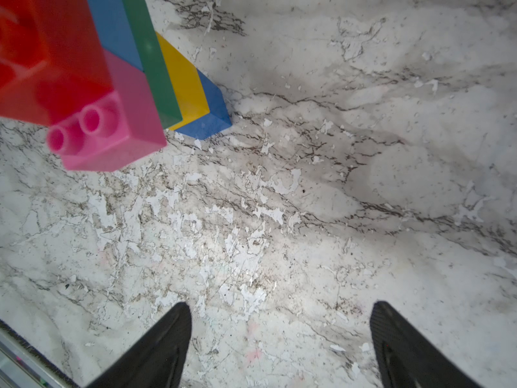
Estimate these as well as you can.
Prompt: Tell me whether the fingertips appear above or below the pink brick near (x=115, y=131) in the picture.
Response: below

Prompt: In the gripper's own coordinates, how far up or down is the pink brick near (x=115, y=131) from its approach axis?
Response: 7.4 cm up

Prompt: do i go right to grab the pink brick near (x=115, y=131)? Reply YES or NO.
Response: NO

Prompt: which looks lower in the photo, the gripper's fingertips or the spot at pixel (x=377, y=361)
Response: the spot at pixel (x=377, y=361)

